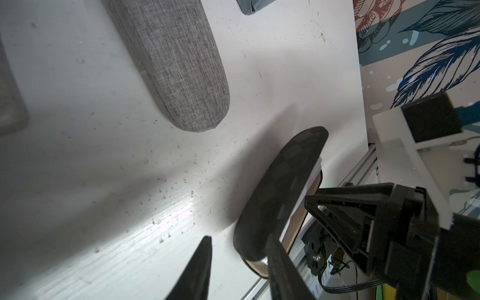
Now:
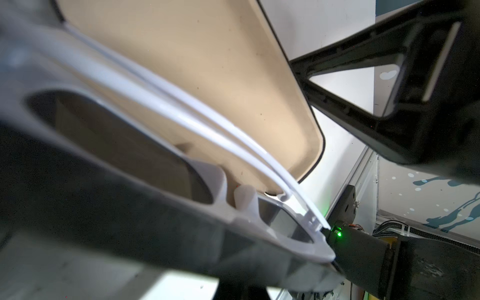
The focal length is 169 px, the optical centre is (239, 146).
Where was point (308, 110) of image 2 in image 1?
moved
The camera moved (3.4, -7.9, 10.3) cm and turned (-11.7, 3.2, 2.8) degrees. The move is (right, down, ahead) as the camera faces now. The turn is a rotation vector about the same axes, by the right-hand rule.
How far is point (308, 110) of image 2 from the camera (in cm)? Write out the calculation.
Same point in image 1: it moved, so can't triangulate
Depth by eye: about 10.3 cm
